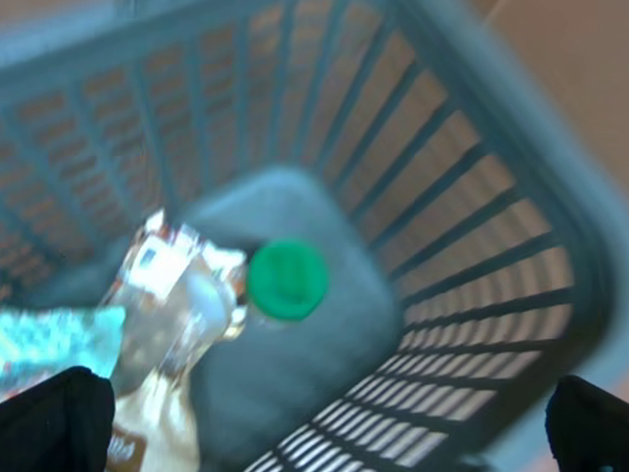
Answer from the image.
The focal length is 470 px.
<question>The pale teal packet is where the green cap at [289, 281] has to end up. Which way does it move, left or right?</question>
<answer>Left</answer>
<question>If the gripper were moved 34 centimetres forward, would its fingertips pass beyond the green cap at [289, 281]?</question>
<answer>Yes</answer>
